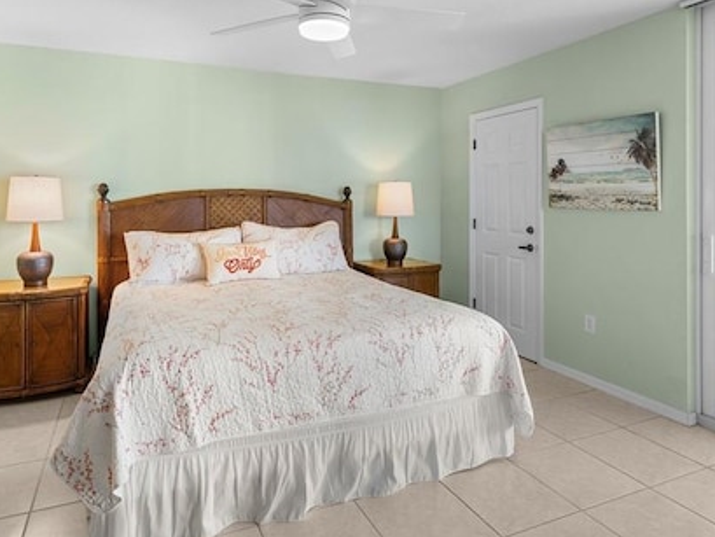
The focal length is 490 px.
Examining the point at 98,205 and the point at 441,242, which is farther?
the point at 441,242

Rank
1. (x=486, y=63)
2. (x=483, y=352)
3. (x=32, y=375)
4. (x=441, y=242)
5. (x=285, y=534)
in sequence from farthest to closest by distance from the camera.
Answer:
(x=441, y=242), (x=486, y=63), (x=32, y=375), (x=483, y=352), (x=285, y=534)

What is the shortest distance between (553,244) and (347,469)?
8.19 ft

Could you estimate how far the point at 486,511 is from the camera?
2.20m

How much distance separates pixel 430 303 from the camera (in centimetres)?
273

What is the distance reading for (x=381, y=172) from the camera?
469cm

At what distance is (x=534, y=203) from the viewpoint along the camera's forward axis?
3995mm

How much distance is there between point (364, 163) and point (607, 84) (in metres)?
2.07

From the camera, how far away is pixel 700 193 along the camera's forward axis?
2.99 metres

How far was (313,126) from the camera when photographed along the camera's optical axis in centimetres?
431

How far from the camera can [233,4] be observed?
105 inches

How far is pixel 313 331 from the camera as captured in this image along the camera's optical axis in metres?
2.19

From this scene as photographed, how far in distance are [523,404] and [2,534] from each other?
2.31m

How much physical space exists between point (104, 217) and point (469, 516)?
308 centimetres

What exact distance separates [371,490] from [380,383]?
48cm

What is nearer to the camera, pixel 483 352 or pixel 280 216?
pixel 483 352

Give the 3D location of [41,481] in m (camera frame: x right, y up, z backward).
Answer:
(-1.50, -1.00, -2.30)

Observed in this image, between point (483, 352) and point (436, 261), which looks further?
point (436, 261)

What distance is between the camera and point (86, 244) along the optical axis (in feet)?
11.8

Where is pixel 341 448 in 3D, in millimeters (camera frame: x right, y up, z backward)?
(-78, -778, -2216)

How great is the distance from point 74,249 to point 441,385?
2.87 metres

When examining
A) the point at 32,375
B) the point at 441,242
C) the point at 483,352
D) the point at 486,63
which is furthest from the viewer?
the point at 441,242

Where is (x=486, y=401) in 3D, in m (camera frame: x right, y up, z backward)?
(0.63, -0.65, -2.55)
